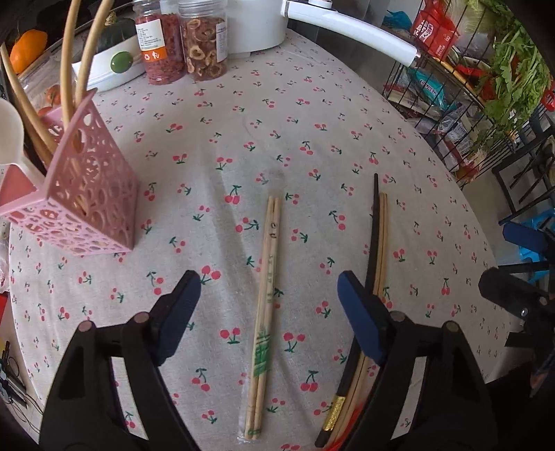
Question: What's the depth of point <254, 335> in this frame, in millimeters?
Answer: 126 millimeters

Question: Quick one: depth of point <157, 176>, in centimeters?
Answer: 16.9 centimeters

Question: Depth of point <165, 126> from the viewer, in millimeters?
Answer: 192 millimeters

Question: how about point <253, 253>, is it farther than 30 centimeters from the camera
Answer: No

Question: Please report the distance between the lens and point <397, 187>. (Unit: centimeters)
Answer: 18.9 centimeters

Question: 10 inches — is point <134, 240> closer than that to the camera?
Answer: Yes

